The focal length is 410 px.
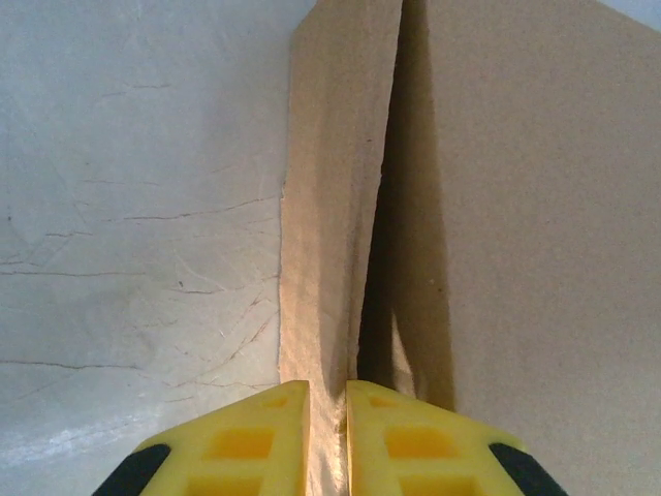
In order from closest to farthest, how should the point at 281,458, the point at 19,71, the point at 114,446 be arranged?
the point at 281,458 < the point at 19,71 < the point at 114,446

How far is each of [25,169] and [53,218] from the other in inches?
0.49

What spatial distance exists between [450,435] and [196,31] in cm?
11.4

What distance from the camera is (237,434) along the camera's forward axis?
0.07m

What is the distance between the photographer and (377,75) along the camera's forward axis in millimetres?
91

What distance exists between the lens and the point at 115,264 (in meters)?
0.11

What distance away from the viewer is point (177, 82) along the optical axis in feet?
0.36

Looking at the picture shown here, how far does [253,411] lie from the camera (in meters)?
0.07

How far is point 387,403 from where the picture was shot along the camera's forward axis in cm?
7.7

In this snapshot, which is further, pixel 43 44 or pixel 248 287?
pixel 248 287

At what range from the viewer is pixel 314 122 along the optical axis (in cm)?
11.7

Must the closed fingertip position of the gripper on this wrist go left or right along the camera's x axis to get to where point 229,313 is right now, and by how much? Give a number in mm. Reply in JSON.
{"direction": "left", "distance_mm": 30}

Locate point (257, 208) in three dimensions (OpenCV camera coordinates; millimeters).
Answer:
(-21, -13, 127)

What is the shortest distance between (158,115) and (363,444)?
0.09 meters

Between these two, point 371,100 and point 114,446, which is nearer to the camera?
point 371,100

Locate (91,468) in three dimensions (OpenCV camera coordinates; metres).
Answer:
(-0.064, 0.060, 0.111)

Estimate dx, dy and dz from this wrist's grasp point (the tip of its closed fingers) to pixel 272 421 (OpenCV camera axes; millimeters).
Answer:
(-10, -5, -21)

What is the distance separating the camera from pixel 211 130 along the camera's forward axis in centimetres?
11.6

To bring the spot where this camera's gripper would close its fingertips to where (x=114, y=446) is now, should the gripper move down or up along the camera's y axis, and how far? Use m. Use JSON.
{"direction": "down", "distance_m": 0.020}

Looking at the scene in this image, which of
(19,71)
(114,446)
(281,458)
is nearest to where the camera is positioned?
(281,458)

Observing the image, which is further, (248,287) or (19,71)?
(248,287)

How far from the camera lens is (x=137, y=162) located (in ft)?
0.35

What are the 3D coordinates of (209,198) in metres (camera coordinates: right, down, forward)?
(-0.034, -0.015, 0.118)

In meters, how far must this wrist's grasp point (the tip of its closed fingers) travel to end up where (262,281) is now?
0.05

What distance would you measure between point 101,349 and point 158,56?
0.08 m

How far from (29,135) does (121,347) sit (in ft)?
0.19
